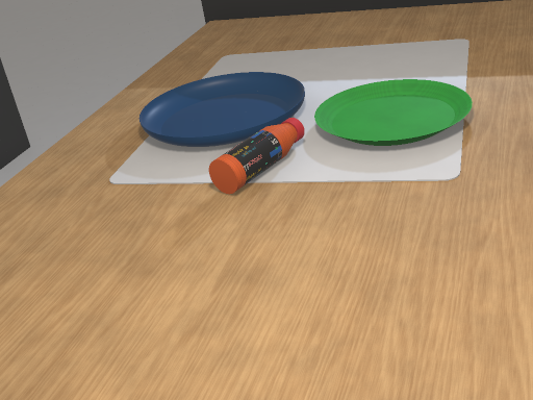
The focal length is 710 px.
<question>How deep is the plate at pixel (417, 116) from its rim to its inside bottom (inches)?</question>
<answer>approximately 0.6 inches</answer>
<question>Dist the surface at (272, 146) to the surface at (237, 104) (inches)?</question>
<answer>approximately 9.4 inches</answer>
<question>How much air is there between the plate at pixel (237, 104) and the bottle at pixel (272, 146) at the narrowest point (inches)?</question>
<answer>approximately 0.9 inches</answer>
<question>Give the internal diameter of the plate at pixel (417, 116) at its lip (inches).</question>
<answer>approximately 7.8 inches</answer>
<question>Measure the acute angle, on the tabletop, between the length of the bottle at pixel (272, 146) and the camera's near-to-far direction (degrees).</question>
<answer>approximately 43°</answer>
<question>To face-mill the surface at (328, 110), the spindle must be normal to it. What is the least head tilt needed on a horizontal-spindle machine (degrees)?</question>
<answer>approximately 54°</answer>
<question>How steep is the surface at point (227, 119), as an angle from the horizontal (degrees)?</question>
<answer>approximately 0°</answer>
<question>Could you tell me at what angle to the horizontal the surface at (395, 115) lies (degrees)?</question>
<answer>approximately 0°</answer>
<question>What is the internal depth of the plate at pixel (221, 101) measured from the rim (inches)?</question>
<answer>approximately 1.0 inches</answer>
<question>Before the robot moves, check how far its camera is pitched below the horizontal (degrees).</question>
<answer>approximately 28°</answer>
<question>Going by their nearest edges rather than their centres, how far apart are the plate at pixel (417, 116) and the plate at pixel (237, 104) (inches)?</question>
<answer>approximately 1.0 inches</answer>
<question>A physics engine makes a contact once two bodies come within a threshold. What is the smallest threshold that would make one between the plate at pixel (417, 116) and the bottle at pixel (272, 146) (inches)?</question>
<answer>approximately 0.8 inches</answer>
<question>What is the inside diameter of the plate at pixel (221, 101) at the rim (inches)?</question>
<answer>approximately 9.2 inches</answer>
